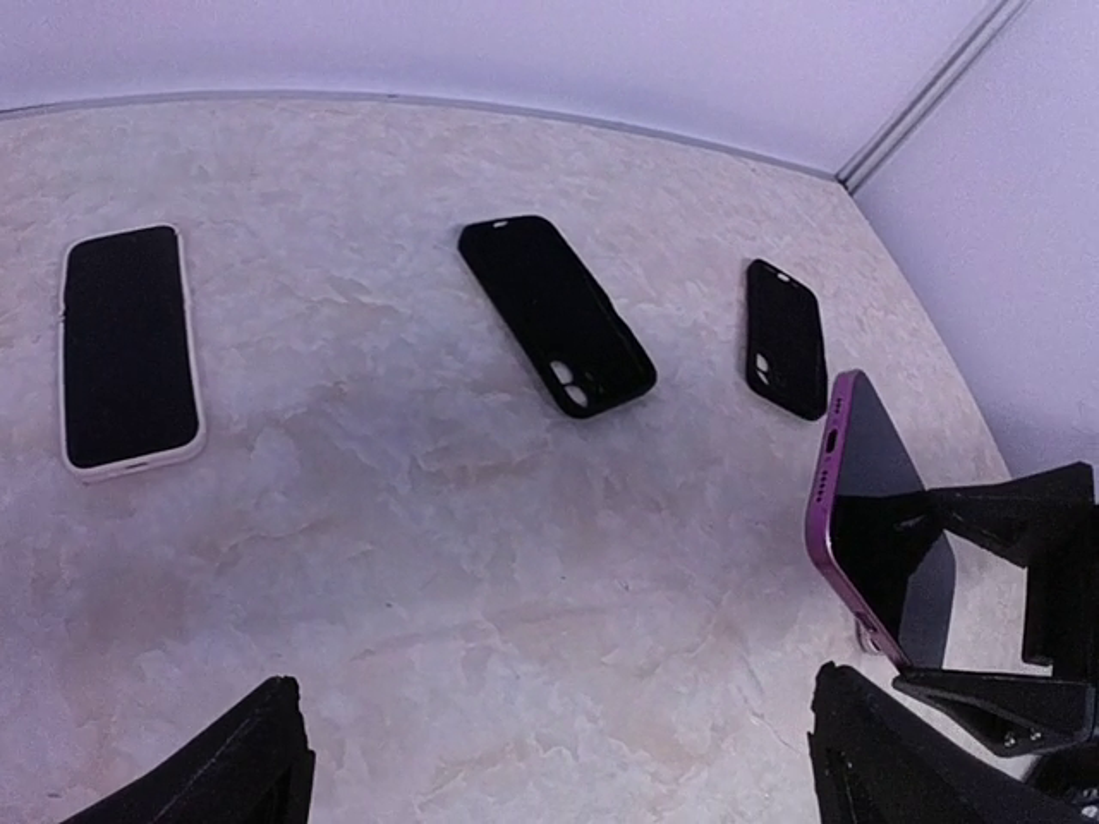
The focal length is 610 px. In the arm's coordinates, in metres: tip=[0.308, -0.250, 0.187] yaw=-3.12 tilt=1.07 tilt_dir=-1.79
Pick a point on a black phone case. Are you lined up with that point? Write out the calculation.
Black phone case: at (783, 369)
Going straight down, the gripper lands at: (397, 733)
Error right in the image: about 0.268 m
Error up in the image: about 0.257 m
Image right, in the arm's axes = (cos(yaw), sin(yaw)) = (cos(-3.12), sin(-3.12)) = (-1.000, -0.022)
Image up, in the arm's axes = (-sin(yaw), cos(yaw)) = (0.022, -1.000)
Move = error right * image right + error up * image up = 0.268 * (-1.000, -0.022) + 0.257 * (0.022, -1.000) = (-0.262, -0.263) m
Target = tip + move = (0.308, -0.250) + (-0.262, -0.263) = (0.046, -0.513) m
Distance to move = sqrt((-0.262)^2 + (-0.263)^2) = 0.371 m
Lined up (within 0.02 m)? 0.371 >= 0.02, so no
